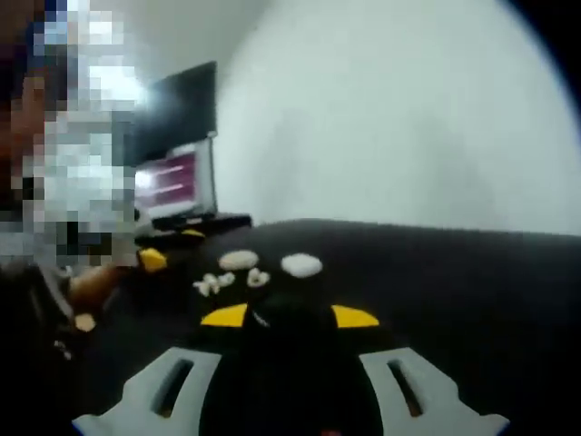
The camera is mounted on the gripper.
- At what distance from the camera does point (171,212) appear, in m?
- The depth is 0.542 m.
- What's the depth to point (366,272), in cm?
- Its depth is about 23.9 cm.
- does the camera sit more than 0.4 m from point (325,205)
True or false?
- True.
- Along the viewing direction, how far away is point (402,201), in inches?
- Around 19.7 in.
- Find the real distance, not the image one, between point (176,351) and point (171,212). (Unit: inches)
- Looks like 23.7 in.
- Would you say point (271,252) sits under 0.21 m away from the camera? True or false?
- False.
